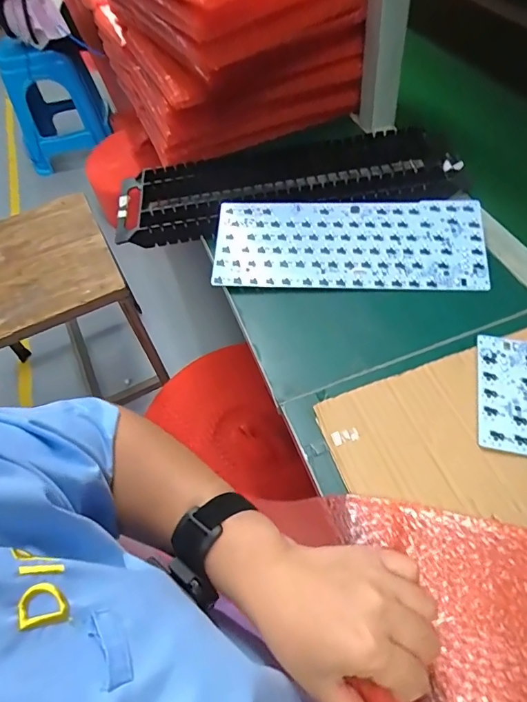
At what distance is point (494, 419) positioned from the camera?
40.5 cm

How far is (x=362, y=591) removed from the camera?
29.1cm

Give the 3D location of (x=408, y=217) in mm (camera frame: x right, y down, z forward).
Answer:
(173, -160, 556)

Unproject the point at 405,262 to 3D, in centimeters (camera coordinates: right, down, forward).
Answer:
(16.3, -10.1, 53.1)

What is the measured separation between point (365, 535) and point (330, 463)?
2.84 inches

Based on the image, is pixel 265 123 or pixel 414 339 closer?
pixel 414 339

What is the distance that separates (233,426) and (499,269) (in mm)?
646

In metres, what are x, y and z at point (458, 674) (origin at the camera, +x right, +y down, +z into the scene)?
(0.128, 0.212, 0.305)

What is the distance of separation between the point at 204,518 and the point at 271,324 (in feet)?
0.763

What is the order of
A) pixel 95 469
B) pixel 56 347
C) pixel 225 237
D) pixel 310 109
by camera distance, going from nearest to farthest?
pixel 95 469
pixel 225 237
pixel 310 109
pixel 56 347

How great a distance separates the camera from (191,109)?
61.6 centimetres

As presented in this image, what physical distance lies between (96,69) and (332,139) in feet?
6.070

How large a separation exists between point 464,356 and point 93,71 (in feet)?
7.561

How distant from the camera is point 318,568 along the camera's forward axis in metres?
0.305

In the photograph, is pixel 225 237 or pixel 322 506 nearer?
pixel 322 506

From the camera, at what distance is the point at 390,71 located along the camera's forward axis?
663 millimetres

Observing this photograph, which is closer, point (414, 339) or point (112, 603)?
point (112, 603)

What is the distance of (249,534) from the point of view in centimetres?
33.6

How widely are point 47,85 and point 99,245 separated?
5.308ft

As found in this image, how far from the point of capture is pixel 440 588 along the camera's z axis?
335 mm

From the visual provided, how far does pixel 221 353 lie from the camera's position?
1.175 metres

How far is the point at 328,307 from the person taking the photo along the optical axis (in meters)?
0.513

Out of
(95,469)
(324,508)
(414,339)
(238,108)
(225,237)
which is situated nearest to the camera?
(95,469)
